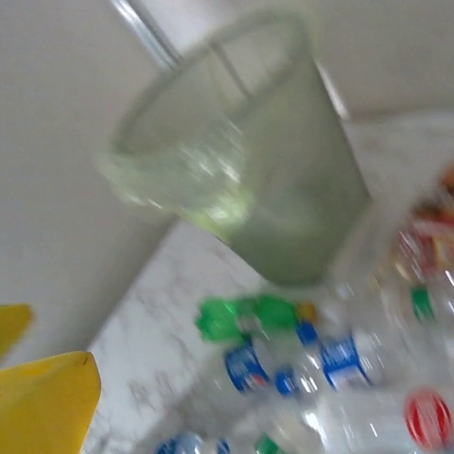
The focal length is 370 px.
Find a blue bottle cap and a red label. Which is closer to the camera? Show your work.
Blue bottle cap: at (305, 331), depth: about 45.0 cm
Red label: at (427, 416), depth: about 31.4 cm
Comparison: 31.4 < 45.0
Closer: red label
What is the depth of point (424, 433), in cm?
31.2
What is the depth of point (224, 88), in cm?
53.2
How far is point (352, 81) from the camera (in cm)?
67.4
